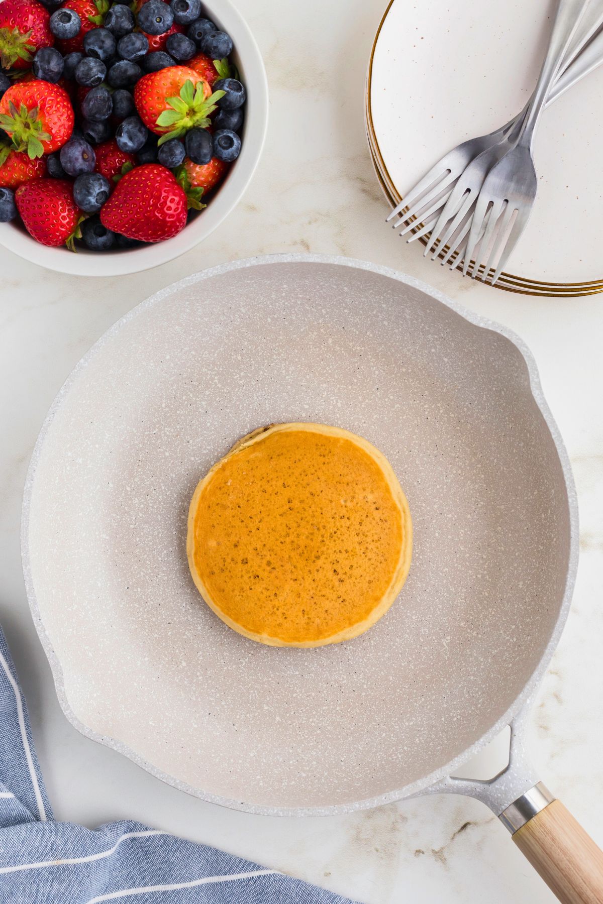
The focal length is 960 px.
quick q: the golden pancake at pixel x=300, y=535 under 0.3 meters from the cam? Answer in JSON. -> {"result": false}
How far away does the fresh strawberry at pixel x=175, y=101 sit from the point where this was shot in meters? Answer in JSON. -> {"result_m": 0.404}
Camera-to-point at x=506, y=602 range in meters? Answer in JSON. -> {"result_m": 0.471}
camera to the point at x=482, y=178 distance pls
Report lengths in meters. Answer in JSON. -> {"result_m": 0.450}
Checking: how far is the point at x=410, y=559 from my camera right now in meters? Answer in JSON. -> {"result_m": 0.471}
What depth would a depth sensor at the camera report for the point at x=332, y=405 in meters? Answer in JSON. -> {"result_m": 0.482}
